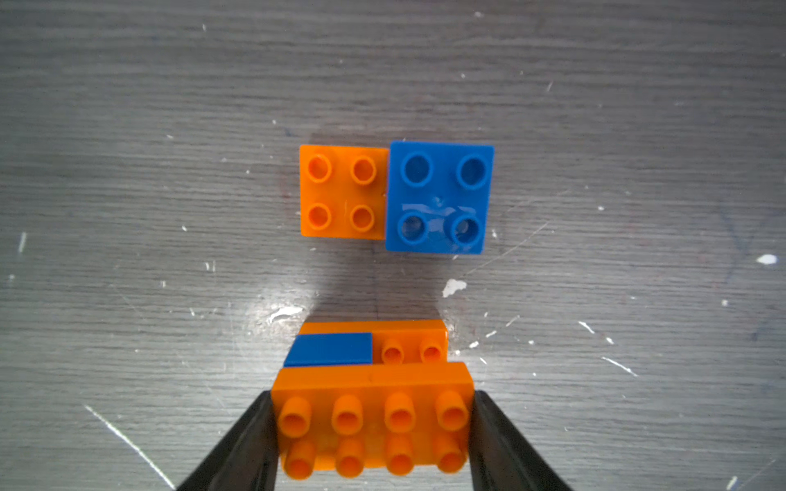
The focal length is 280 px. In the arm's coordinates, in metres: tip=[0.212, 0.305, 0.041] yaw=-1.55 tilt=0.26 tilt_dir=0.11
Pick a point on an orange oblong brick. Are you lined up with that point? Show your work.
Orange oblong brick: at (373, 379)
Where the gripper would land: (382, 403)
Error right in the image ≈ -0.003 m
Error up in the image ≈ 0.014 m
Image right, in the arm's axes = (cos(yaw), sin(yaw)) = (cos(-1.55), sin(-1.55)) = (0.021, -1.000)
Image up, in the arm's axes = (-sin(yaw), cos(yaw)) = (1.000, 0.021)
Move = error right · image right + error up · image up = -0.003 · (0.021, -1.000) + 0.014 · (1.000, 0.021) = (0.014, 0.003) m
Goal = tip + move = (0.212, 0.305) + (0.014, 0.003) = (0.226, 0.308) m
Distance to move = √(0.014² + 0.003²) = 0.014 m
Lined up (within 0.02 m)? 0.014 < 0.02, so yes
